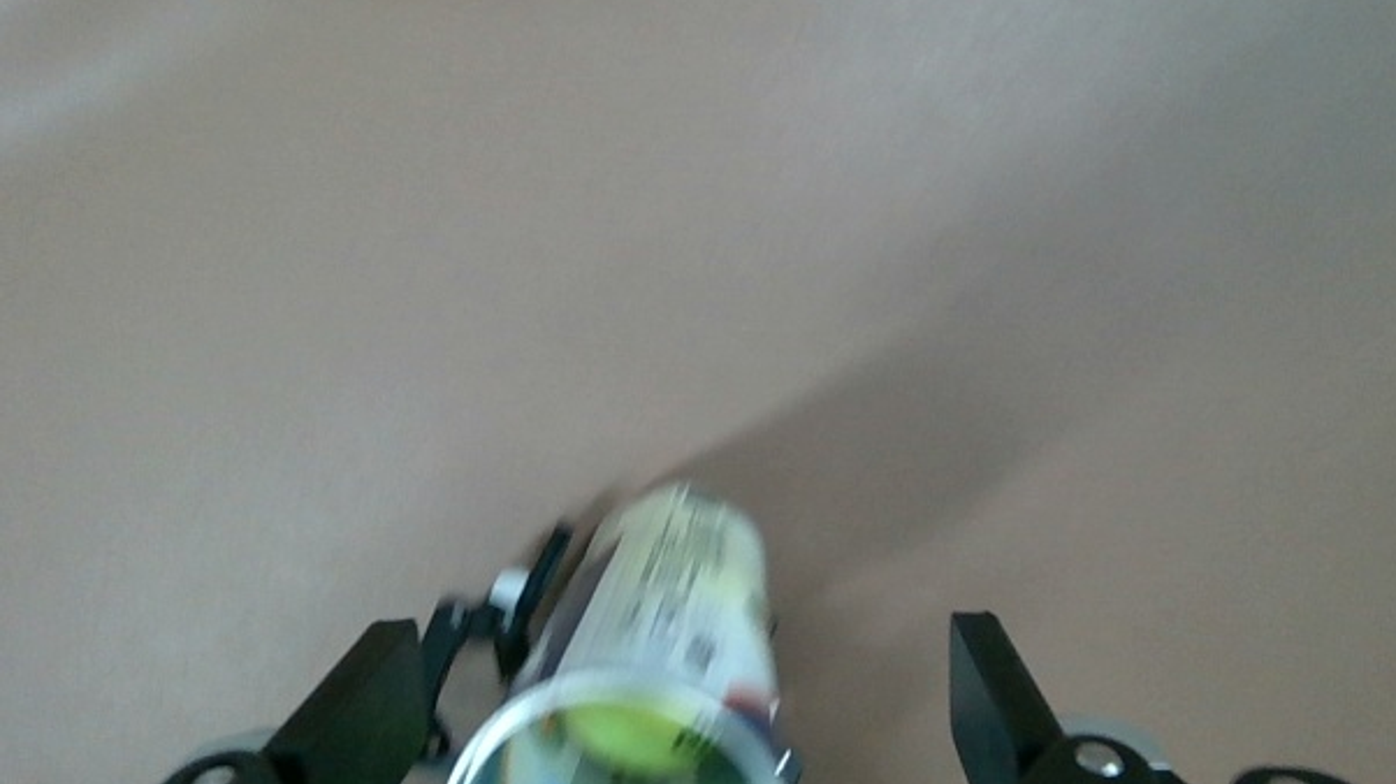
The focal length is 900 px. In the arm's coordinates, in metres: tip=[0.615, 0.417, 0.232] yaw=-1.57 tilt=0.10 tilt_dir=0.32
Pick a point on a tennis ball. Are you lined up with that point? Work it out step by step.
Tennis ball: at (636, 741)
Spot straight below the gripper: (735, 434)
Error right in the picture ≈ -0.024 m
Error up in the picture ≈ -0.064 m
Picture right, in the arm's axes = (cos(yaw), sin(yaw)) = (cos(-1.57), sin(-1.57)) = (0.001, -1.000)
Picture up, in the arm's axes = (-sin(yaw), cos(yaw)) = (1.000, 0.001)
Move = error right × picture right + error up × picture up = -0.024 × (0.001, -1.000) + (-0.064) × (1.000, 0.001) = (-0.064, 0.024) m
Target = tip + move = (0.615, 0.417) + (-0.064, 0.024) = (0.551, 0.441) m
Distance to move = √((-0.064)² + 0.024²) = 0.068 m
Lined up (within 0.02 m)? 0.068 ≥ 0.02, so no
